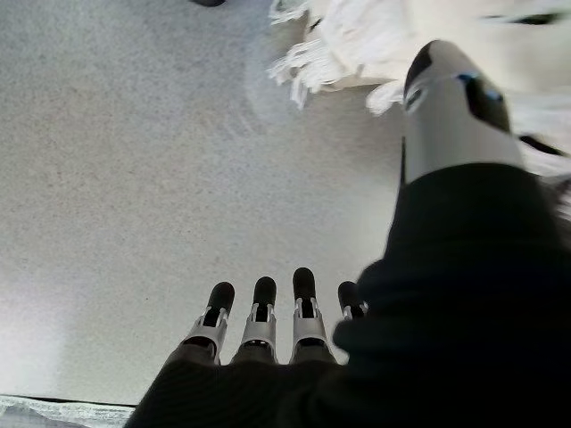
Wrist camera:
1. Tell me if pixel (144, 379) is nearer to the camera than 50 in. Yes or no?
Yes
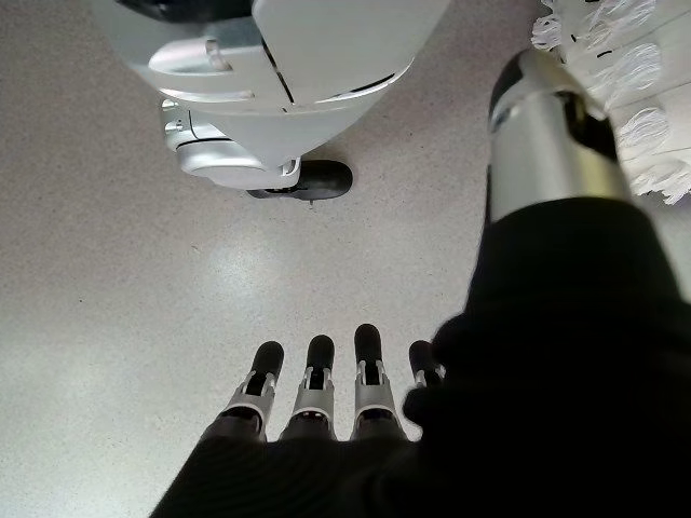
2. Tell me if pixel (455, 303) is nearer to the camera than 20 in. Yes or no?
No
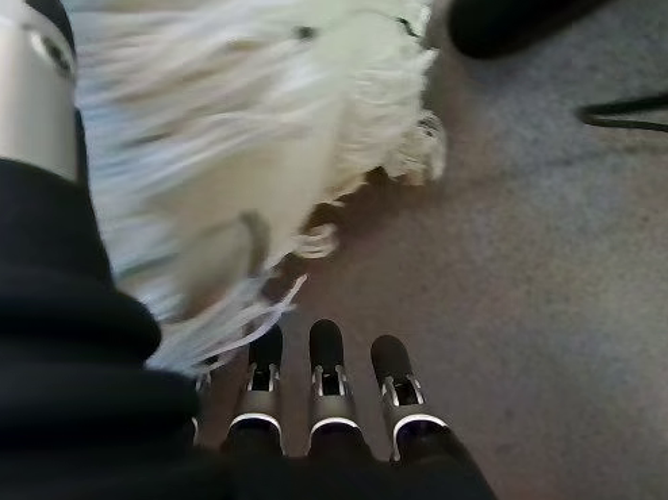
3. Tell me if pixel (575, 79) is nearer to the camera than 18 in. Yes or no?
Yes
